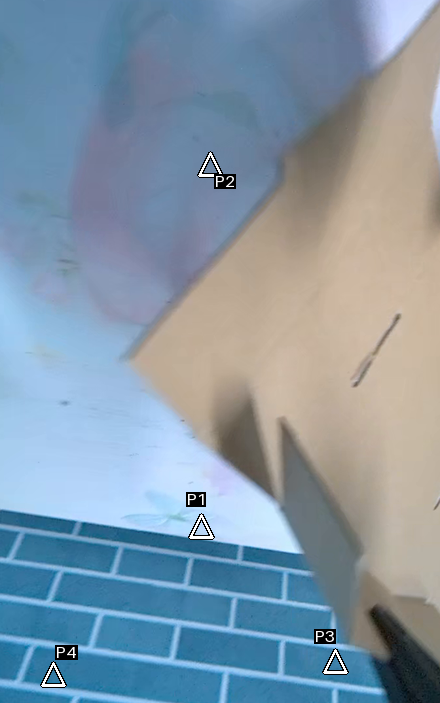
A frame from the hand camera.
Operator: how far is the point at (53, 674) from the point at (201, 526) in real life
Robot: 8.9 inches.
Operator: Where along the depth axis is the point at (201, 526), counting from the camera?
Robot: 21.6 inches.
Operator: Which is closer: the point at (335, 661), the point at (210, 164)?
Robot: The point at (210, 164).
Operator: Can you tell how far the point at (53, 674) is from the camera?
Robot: 20.6 inches.
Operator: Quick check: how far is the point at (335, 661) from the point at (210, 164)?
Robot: 23.6 inches.
